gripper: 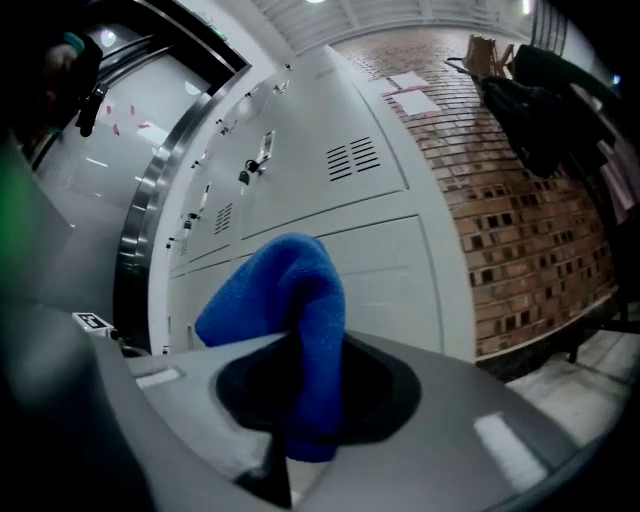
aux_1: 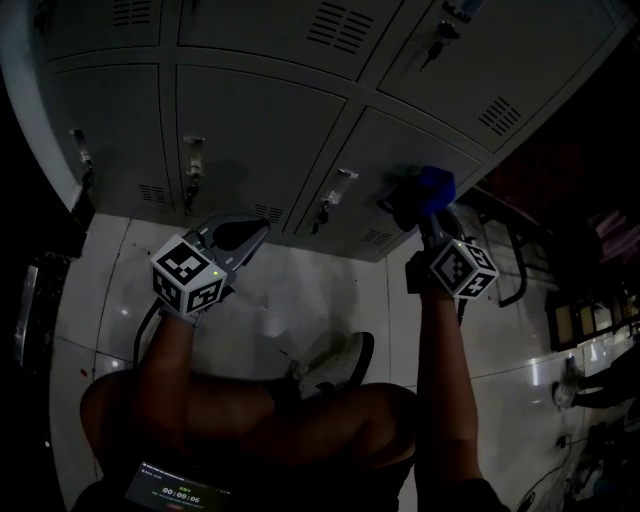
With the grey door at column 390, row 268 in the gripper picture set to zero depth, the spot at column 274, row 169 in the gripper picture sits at 0.120 metres.
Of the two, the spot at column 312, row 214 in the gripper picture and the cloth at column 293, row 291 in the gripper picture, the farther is the spot at column 312, row 214 in the gripper picture.
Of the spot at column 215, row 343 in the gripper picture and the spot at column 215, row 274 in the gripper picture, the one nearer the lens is the spot at column 215, row 343 in the gripper picture.
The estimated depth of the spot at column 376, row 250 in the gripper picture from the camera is 0.141 metres.
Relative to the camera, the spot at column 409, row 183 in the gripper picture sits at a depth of 0.137 metres.
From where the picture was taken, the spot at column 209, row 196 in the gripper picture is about 0.398 metres away.
